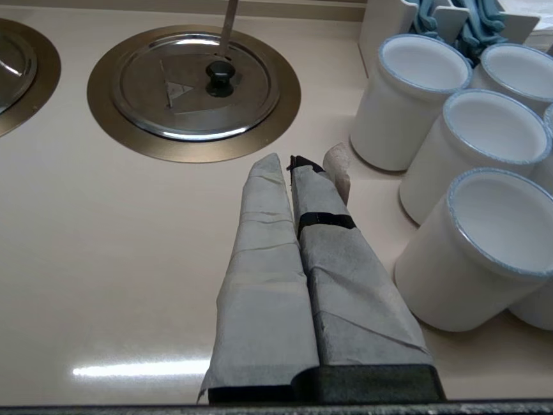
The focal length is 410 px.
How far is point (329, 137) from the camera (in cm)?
55.7
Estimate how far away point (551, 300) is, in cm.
37.3
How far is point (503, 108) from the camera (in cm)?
40.2
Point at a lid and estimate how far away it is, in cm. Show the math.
Position in the image: (195, 96)
Edge pixels: (112, 86), (276, 86)
Apparent size = 276 - 112 = 164 px
Actual size ≈ 23.1 cm
Distance from the camera = focal length * actual size / apparent size = 410 * 23.1 / 164 = 57.8 cm
